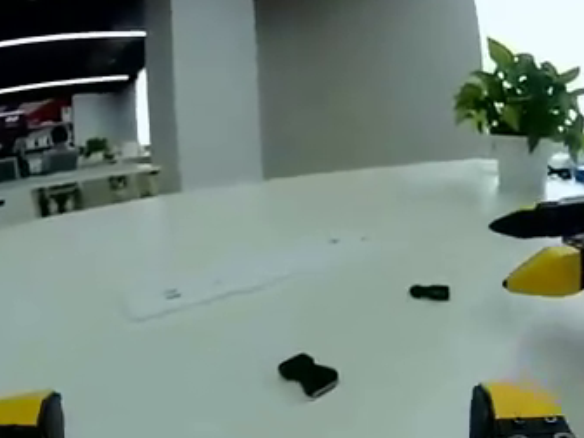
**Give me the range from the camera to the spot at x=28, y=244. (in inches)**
18.4

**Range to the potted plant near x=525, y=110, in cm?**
60.8

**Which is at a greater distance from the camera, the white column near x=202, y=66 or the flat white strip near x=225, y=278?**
white column

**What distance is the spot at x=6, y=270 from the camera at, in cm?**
35.7

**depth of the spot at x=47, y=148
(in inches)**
118.0

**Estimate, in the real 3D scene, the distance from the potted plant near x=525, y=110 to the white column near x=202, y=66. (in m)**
2.003

